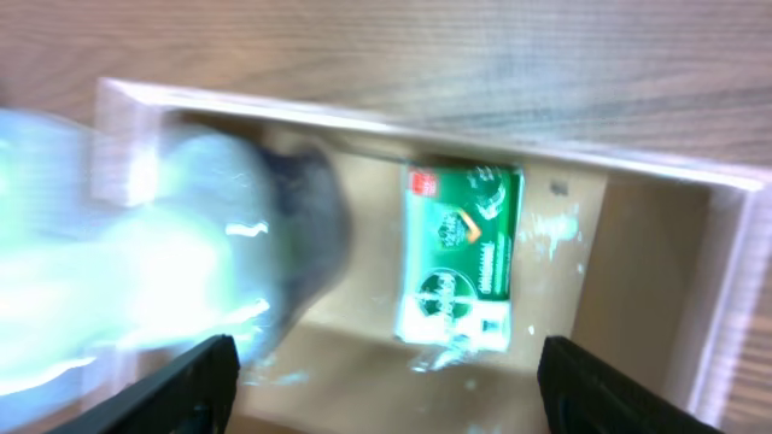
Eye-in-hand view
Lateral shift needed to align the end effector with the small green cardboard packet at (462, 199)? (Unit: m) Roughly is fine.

0.04 meters right

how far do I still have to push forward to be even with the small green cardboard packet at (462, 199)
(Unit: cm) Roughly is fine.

10 centimeters

